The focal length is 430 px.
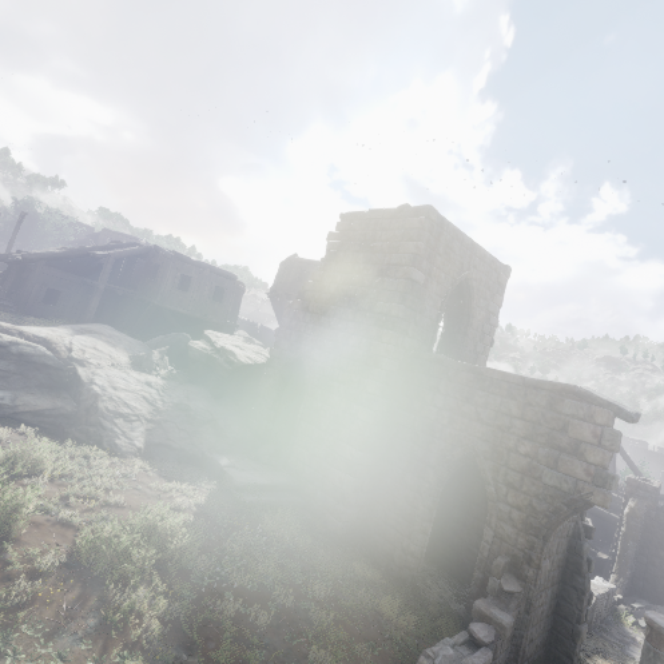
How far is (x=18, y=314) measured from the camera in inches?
834

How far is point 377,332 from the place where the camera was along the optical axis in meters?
13.6

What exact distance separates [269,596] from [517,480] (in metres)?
6.31

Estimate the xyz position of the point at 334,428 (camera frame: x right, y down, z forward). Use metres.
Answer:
(0.10, 3.06, 13.95)

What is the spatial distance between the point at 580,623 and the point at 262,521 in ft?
29.2

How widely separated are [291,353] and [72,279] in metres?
16.1

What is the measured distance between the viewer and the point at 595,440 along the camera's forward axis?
31.8 ft

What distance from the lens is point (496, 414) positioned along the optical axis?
451 inches

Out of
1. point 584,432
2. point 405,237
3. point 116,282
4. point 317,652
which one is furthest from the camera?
point 116,282

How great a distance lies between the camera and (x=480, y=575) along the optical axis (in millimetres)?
10779

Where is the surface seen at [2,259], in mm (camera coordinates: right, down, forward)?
(-19970, -4409, 25859)

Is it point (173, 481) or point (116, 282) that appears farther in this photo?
point (116, 282)

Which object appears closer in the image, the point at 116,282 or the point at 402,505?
the point at 402,505

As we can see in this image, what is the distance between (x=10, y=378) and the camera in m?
12.8

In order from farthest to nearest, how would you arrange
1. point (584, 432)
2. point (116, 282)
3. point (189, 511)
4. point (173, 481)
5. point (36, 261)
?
point (116, 282) > point (36, 261) > point (173, 481) > point (189, 511) > point (584, 432)

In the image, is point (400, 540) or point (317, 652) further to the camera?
point (400, 540)

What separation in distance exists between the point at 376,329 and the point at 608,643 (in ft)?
47.0

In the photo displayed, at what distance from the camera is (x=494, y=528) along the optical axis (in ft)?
35.4

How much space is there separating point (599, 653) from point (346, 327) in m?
13.5

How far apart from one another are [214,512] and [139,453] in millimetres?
3675

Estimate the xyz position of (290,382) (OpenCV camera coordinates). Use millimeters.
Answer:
(-1591, 1942, 16778)

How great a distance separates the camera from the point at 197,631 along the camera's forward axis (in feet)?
24.7

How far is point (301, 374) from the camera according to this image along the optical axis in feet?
55.6
